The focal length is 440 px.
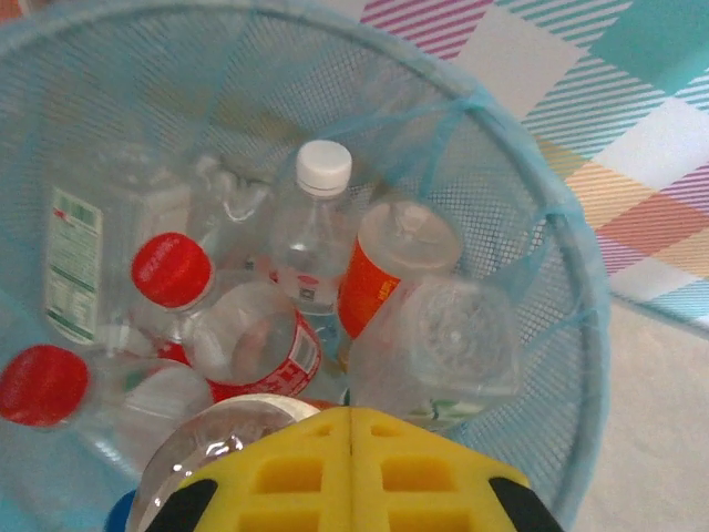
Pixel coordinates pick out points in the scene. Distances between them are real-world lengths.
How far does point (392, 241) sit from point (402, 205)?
2.1 cm

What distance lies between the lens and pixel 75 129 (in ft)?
0.643

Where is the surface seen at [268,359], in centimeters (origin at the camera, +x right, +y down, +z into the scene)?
(-4.3, 5.0, 23.7)

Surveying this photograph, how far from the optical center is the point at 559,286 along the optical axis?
196mm

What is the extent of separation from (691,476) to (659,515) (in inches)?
3.14

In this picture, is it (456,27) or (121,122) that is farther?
(456,27)

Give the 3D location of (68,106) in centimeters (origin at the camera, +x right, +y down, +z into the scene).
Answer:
(-12.3, -7.1, 18.9)

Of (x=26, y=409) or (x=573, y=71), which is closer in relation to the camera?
(x=26, y=409)

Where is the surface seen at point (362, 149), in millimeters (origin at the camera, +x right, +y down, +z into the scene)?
(9, -73, 267)

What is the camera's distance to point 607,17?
0.319 m

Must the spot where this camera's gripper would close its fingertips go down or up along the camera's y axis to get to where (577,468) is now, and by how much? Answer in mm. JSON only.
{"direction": "down", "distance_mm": 37}

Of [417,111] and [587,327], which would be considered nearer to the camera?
[587,327]

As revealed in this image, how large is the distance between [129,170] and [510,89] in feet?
1.069

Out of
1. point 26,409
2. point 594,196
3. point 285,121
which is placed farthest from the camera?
point 594,196

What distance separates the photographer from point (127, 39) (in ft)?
0.641

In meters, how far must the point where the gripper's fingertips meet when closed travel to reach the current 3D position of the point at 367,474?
0.030

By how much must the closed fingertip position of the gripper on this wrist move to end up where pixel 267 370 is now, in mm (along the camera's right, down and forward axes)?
(-45, 21, 143)

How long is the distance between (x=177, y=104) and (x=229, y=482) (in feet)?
0.726

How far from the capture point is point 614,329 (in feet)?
1.902

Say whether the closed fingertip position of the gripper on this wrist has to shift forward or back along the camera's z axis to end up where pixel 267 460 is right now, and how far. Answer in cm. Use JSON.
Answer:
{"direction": "back", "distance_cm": 2.3}

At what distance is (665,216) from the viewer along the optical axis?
47.9 cm

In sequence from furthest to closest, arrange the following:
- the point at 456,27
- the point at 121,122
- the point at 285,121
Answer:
the point at 456,27 → the point at 285,121 → the point at 121,122

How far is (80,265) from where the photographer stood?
0.198 meters

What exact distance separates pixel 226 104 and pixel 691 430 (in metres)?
0.665

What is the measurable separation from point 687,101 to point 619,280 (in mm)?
300

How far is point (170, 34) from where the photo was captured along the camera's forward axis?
0.205 meters

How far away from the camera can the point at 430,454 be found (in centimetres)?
7.0
